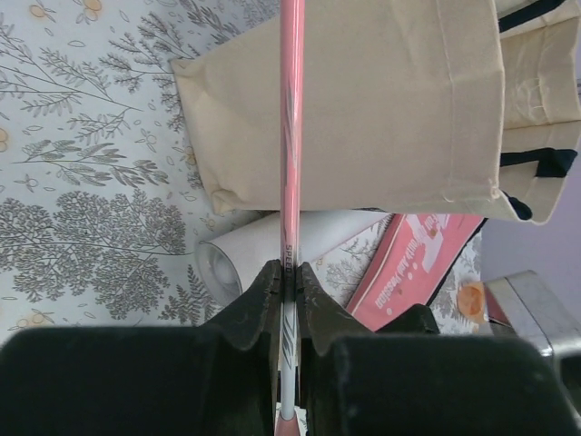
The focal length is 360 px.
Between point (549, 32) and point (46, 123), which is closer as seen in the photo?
point (46, 123)

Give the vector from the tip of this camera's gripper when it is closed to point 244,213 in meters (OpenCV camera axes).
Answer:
(-0.048, -0.027, 0.227)

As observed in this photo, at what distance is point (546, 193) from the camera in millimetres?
333

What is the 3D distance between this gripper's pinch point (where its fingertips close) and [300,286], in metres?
0.039

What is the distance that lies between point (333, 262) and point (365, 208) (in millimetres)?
240

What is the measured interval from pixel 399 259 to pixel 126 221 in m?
0.396

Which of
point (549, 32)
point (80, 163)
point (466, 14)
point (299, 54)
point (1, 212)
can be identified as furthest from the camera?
point (549, 32)

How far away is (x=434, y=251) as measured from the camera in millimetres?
611

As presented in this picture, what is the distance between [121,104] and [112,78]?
2.2cm

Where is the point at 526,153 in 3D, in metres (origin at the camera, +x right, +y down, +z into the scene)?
(0.242, -0.070, 0.362)

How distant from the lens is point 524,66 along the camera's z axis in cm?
37.8

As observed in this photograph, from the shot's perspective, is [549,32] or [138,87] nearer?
[138,87]

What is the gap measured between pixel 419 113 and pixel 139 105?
23.2 cm

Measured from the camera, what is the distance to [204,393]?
0.036 meters

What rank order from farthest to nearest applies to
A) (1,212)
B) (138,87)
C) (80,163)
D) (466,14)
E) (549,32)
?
(549,32)
(138,87)
(80,163)
(1,212)
(466,14)

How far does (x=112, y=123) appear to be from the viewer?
290 millimetres

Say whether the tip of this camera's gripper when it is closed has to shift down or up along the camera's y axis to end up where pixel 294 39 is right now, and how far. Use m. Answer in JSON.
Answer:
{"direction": "up", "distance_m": 0.075}

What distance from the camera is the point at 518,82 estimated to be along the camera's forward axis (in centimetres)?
38.3

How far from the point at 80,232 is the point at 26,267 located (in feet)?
0.136

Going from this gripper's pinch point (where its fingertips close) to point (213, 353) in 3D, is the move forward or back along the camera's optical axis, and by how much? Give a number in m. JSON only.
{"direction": "back", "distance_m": 0.111}

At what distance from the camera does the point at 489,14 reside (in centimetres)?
16.9

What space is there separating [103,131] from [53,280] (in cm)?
12.2

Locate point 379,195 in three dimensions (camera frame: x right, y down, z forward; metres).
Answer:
(0.057, -0.017, 0.232)

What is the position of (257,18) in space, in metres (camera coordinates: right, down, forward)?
(-0.039, -0.231, 0.400)

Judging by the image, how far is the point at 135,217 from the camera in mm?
300

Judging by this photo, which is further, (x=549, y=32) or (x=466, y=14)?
(x=549, y=32)

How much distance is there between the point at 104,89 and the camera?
0.286m
